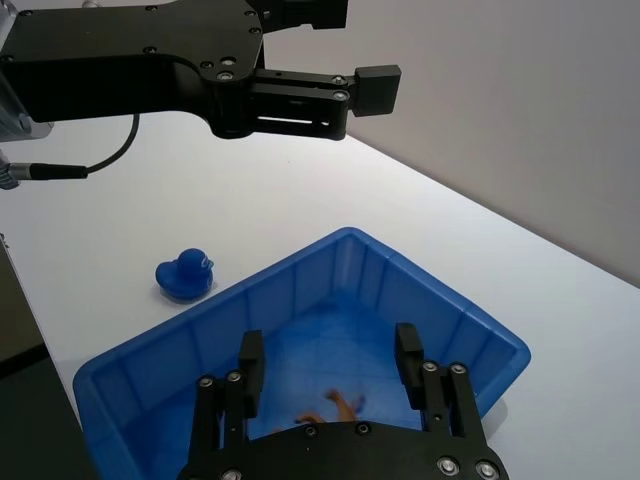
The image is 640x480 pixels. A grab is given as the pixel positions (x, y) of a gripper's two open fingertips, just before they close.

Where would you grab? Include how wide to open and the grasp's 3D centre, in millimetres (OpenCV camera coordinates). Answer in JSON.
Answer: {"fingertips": [[144, 282], [226, 281]], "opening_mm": 76, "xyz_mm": [-125, 40, 372]}

